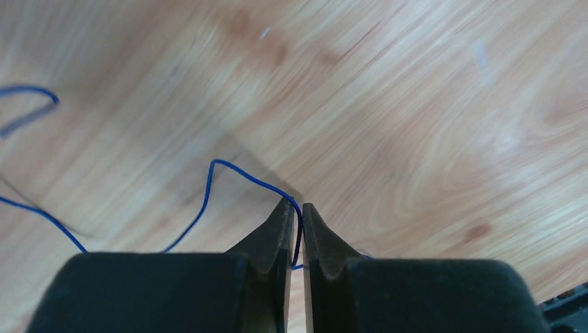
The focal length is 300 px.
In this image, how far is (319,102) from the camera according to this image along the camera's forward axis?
12.9cm

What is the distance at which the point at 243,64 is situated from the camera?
118mm

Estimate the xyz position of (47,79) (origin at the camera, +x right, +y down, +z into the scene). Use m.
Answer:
(-0.097, -0.035, 0.114)

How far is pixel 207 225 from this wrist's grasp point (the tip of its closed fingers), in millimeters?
50

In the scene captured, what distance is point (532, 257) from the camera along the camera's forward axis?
20.0cm

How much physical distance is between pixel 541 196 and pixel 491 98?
3.13 inches

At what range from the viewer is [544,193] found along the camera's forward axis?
170mm

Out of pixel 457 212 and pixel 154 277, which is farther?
pixel 457 212

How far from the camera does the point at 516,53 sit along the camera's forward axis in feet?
0.412

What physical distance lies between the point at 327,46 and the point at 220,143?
0.062 metres

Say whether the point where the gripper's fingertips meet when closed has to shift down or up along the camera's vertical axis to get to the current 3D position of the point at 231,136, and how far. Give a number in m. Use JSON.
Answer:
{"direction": "up", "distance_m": 0.033}

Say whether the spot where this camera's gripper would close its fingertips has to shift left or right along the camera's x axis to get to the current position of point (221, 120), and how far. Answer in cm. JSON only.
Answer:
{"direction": "left", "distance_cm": 3.3}

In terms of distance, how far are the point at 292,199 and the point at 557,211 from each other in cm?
16.2

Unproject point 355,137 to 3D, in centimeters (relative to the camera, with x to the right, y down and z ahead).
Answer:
(2.6, -1.5, 14.0)

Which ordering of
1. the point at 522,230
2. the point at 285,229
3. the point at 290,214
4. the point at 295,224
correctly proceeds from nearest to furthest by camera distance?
the point at 285,229 < the point at 290,214 < the point at 295,224 < the point at 522,230

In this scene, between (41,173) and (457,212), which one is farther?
(457,212)

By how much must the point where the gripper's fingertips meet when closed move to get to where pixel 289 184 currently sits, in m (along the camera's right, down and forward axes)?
(-0.004, -0.011, 0.001)

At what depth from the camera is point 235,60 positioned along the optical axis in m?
0.117

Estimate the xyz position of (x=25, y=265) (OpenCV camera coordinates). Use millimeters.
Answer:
(-149, 52, 161)

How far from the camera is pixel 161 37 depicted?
110 mm

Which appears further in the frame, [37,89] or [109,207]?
[109,207]

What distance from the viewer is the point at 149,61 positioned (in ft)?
0.374

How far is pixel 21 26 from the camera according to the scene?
10.4 cm

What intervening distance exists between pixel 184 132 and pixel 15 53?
64 millimetres

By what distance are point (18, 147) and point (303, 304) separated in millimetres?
176

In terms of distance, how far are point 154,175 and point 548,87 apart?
18.7cm

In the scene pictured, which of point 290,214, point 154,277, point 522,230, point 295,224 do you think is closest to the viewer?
point 154,277
